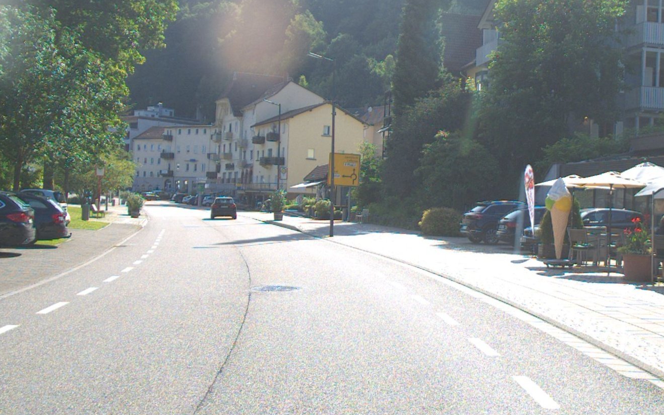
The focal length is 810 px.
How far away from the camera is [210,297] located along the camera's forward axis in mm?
12583

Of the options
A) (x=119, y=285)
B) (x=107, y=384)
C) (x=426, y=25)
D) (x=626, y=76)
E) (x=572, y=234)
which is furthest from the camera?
(x=426, y=25)

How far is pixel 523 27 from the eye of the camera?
4069cm

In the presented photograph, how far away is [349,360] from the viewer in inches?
305

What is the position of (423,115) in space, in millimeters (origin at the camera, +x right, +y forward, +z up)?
(5019, 44432, 4845)

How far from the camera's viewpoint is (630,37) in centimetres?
4263

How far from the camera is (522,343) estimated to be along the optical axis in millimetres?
8424

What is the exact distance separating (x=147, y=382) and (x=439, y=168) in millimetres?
34016

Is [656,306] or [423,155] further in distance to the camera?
[423,155]

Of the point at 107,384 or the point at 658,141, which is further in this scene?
the point at 658,141

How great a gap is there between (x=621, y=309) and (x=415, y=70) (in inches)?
1683

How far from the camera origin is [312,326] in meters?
9.70

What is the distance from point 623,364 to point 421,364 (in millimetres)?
1862

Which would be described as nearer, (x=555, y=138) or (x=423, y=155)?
(x=555, y=138)

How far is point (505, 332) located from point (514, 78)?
33.4 metres

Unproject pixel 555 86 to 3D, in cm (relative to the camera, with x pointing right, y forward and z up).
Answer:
(1115, 3984, 575)

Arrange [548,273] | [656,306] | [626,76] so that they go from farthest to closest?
[626,76] > [548,273] > [656,306]

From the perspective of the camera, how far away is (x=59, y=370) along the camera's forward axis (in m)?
7.23

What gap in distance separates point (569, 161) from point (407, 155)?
1232 centimetres

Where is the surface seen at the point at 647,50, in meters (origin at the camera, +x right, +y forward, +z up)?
(16.62, 41.73, 7.87)

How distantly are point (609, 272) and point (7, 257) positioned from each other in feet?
45.1

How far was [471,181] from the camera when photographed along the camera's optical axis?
39794 millimetres

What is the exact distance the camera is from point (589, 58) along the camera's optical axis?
42.7 m
